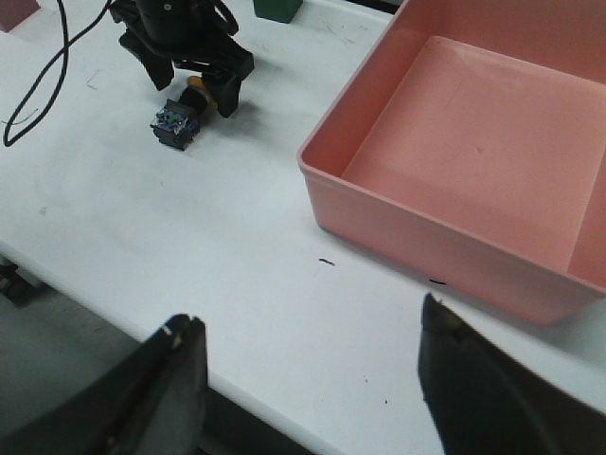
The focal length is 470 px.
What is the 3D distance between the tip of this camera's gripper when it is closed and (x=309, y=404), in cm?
26.9

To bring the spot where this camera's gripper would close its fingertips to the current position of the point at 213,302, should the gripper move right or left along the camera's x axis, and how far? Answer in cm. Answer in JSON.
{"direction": "left", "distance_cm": 7.9}

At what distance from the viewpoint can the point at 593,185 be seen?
44.5cm

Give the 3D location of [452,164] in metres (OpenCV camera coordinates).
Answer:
(0.152, -0.052, 0.466)

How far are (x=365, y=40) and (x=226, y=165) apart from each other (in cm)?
24.1

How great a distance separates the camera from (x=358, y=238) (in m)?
0.41

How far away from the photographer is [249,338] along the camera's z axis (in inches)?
15.36

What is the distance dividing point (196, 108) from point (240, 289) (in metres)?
0.21

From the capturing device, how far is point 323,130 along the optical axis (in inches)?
14.97

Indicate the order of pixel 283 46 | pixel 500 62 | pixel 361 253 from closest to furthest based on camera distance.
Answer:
pixel 361 253 → pixel 500 62 → pixel 283 46

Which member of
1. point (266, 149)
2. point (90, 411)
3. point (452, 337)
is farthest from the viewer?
point (266, 149)

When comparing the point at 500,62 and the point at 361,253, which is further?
the point at 500,62

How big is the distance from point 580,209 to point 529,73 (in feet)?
0.58

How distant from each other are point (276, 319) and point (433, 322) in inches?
12.01

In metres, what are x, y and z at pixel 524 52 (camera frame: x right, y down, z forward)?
(0.250, -0.183, 0.525)

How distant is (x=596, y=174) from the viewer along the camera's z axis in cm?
45.1

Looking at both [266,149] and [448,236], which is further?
[266,149]

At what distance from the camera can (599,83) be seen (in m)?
0.51

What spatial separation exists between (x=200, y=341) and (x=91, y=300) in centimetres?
35.0

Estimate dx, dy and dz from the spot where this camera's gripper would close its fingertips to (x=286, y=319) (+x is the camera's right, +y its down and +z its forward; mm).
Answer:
(-15, 56, 280)

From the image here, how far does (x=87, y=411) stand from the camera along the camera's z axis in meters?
0.07

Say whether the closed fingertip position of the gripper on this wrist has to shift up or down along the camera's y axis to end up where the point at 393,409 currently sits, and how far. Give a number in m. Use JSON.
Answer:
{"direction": "down", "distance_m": 0.114}

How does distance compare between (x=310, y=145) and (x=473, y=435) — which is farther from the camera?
(x=310, y=145)

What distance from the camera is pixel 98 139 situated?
51.4cm

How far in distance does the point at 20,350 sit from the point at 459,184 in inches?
45.30

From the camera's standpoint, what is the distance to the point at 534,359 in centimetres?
36.8

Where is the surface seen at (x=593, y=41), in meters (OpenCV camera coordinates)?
(0.298, -0.178, 0.478)
